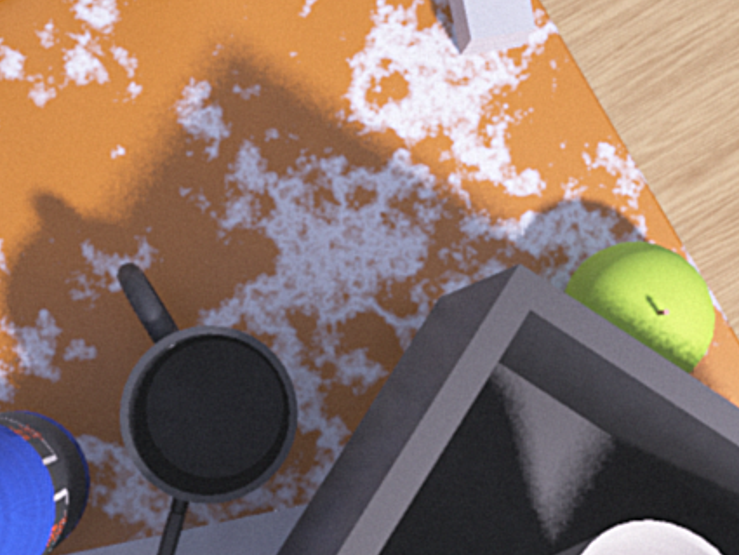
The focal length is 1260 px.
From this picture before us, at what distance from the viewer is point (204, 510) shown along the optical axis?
55.8 cm

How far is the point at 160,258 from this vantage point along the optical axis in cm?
56.5

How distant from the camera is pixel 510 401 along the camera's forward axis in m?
0.571

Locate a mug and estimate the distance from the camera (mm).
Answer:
[204, 404], 557 mm

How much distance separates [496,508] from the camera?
22.32 inches

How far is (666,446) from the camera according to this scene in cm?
50.2

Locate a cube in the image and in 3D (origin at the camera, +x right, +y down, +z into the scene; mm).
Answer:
(491, 11), at (54, -118, 558)

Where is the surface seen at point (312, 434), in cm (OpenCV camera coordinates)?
(-2.6, 7.0, 56.5)

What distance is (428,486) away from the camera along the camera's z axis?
1.853 feet

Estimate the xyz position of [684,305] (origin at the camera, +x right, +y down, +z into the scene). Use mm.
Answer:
(131, 12, 525)

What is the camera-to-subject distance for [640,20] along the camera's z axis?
153.6 centimetres

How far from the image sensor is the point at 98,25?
1.870 feet
